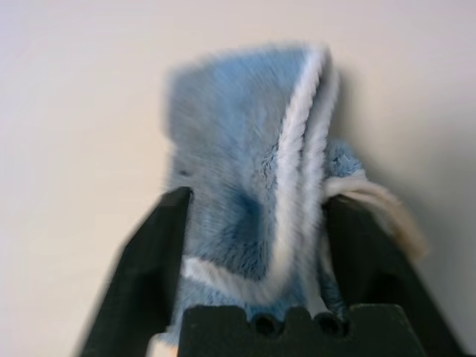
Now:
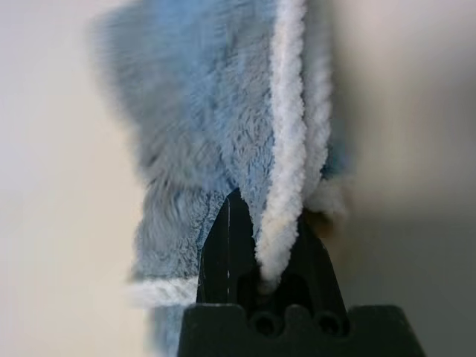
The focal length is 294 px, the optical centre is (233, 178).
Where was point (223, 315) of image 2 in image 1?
on the gripper
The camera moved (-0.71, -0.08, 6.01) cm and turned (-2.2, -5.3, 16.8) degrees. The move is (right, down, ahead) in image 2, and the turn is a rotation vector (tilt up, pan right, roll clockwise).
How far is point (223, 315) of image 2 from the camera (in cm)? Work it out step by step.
In image 1: it moves with the camera, so can't triangulate
Depth ≈ 6.2 cm
